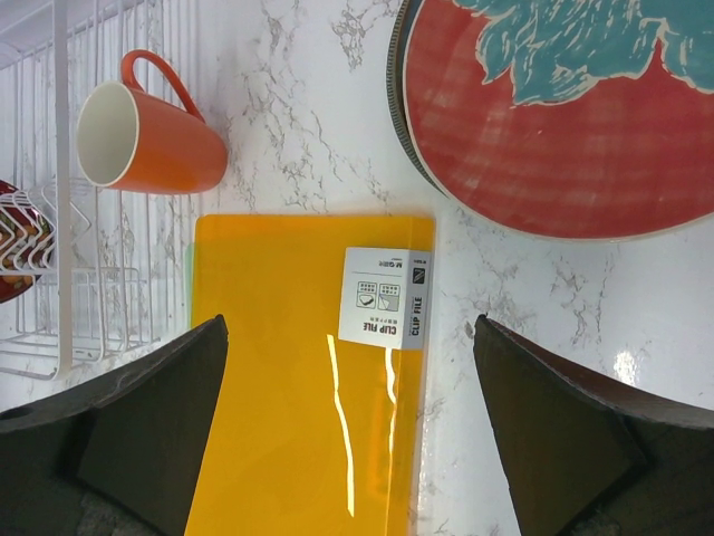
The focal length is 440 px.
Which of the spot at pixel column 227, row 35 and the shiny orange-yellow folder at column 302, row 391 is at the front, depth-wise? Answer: the shiny orange-yellow folder at column 302, row 391
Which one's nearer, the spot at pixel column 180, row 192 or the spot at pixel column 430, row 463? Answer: the spot at pixel column 430, row 463
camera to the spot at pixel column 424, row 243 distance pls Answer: 311 mm
